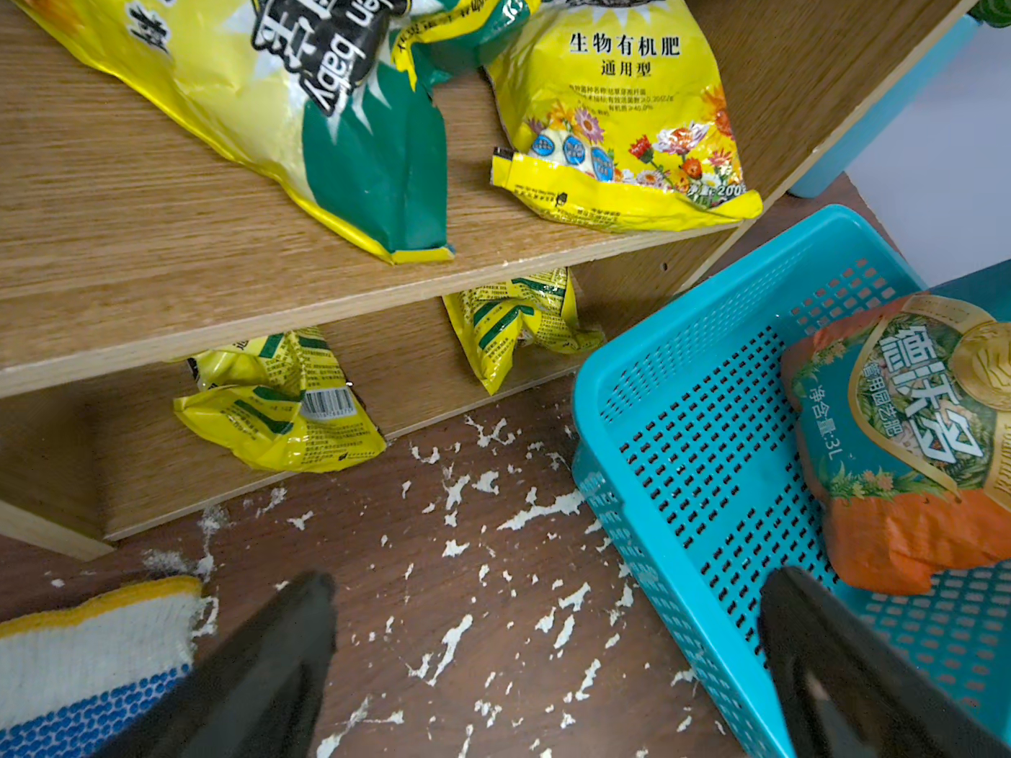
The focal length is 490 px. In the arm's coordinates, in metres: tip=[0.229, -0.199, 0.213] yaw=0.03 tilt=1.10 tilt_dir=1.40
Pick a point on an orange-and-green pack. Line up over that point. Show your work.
Orange-and-green pack: pixel (922, 432)
Going straight down, the gripper lands at: (397, 638)
Offset right in the picture ≈ 0.294 m
Offset up in the picture ≈ 0.102 m
Picture right, in the arm's axes = (cos(yaw), sin(yaw)) = (cos(0.03), sin(0.03)) = (1.000, 0.030)
Picture up, in the arm's axes = (-sin(yaw), cos(yaw)) = (-0.030, 1.000)
Move = offset right × picture right + offset up × picture up = 0.294 × (1.000, 0.030) + 0.102 × (-0.030, 1.000) = (0.291, 0.111) m
Goal = tip + move = (0.229, -0.199) + (0.291, 0.111) = (0.520, -0.088) m
Distance to move = √(0.291² + 0.111²) = 0.311 m
Lined up before the move (within 0.02 m)? 0.311 ≥ 0.02, so no
